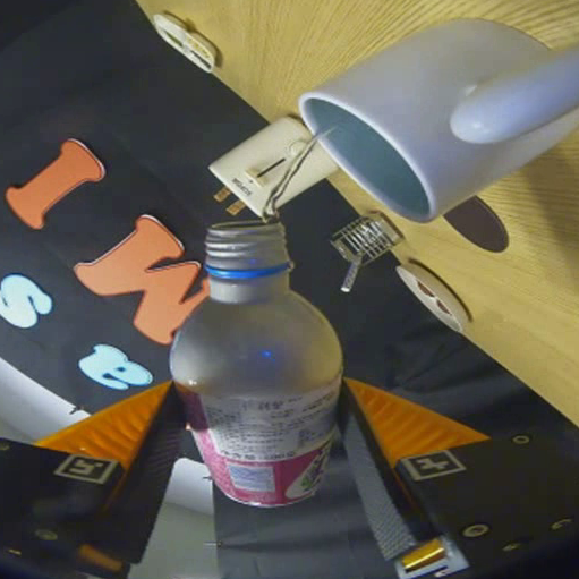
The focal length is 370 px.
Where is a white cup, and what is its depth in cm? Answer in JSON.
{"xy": [382, 112], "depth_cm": 9.7}
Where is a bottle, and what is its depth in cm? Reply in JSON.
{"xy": [256, 364], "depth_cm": 10.9}
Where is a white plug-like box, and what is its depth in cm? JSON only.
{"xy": [256, 180], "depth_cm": 41.6}
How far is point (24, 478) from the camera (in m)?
0.060
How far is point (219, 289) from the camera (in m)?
0.119
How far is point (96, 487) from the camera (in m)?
0.063
